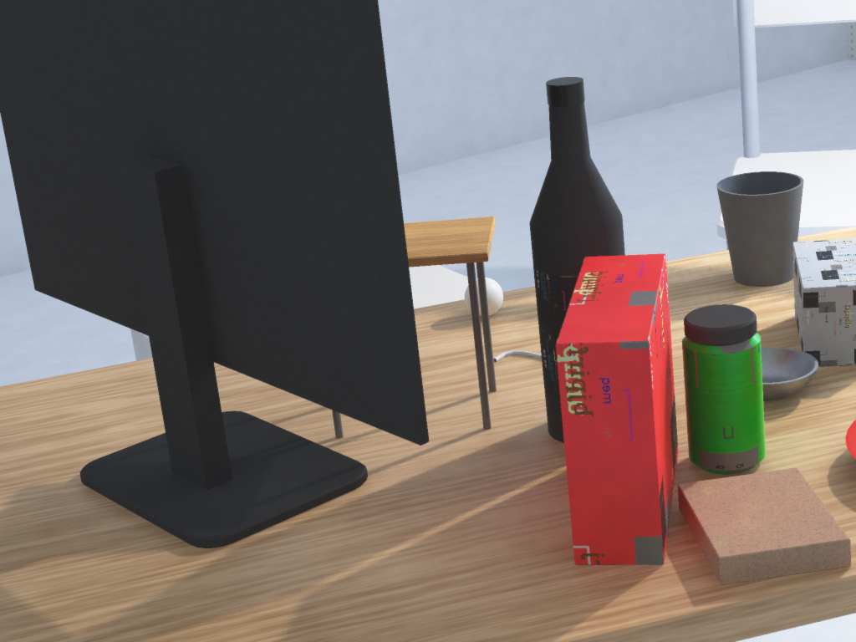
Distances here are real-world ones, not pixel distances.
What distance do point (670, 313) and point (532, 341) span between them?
0.480 feet

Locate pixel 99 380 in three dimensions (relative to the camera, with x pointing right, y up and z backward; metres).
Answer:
(-0.326, -0.059, -1.694)

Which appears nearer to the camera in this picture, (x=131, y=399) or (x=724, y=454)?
(x=724, y=454)

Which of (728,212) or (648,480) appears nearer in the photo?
(648,480)

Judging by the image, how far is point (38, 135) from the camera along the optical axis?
4.959ft

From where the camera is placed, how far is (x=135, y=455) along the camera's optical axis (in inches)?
58.40

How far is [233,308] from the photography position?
1.329m

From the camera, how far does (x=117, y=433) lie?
1561 mm

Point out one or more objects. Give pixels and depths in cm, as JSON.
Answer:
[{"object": "box", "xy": [619, 410], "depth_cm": 118.3}]

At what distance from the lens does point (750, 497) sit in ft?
4.120

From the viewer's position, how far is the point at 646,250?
157.95 inches

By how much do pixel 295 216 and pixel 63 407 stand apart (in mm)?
513

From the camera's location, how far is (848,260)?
5.131 feet

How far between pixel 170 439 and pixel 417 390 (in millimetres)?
332

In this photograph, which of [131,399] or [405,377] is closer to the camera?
[405,377]

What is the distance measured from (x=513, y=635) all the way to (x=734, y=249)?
709 millimetres

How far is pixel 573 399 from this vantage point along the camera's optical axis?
1.187 metres

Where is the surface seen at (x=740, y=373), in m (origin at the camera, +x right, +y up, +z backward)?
(0.240, -0.040, -1.312)
